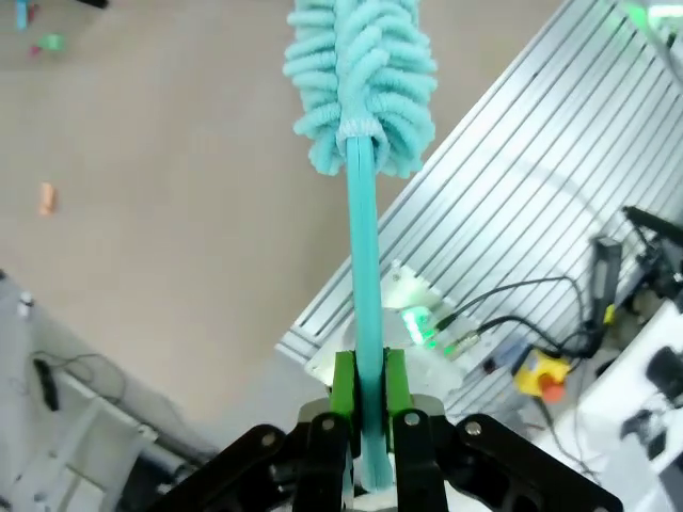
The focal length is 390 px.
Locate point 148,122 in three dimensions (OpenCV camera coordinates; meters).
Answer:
(-0.209, -0.149, 0.355)

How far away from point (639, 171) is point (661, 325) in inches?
10.78

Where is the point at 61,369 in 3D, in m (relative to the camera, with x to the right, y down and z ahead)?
(-1.459, 0.544, 1.552)

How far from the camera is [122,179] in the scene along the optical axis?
37.7cm

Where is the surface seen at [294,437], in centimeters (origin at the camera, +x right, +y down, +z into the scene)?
(-1.5, 5.1, 10.5)

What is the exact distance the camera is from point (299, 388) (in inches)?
61.62

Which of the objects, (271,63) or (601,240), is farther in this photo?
(601,240)

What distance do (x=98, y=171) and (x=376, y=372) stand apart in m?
0.41

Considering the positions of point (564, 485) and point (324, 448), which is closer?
point (564, 485)

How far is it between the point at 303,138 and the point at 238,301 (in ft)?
0.65

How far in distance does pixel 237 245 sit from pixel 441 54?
0.29m

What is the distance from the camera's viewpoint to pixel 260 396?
1.57 m

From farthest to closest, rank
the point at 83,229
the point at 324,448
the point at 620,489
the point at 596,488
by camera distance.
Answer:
the point at 620,489, the point at 83,229, the point at 324,448, the point at 596,488

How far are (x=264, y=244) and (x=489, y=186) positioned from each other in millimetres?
335

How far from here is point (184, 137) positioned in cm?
36.4

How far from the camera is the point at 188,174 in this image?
379 millimetres

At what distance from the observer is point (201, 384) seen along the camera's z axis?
1.591 feet

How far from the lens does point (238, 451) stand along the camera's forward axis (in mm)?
96

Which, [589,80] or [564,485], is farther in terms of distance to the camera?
[589,80]

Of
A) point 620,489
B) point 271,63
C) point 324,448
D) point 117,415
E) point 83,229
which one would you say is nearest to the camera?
point 324,448

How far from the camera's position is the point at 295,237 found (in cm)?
41.0

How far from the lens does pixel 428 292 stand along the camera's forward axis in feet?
1.92

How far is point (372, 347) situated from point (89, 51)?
439 mm
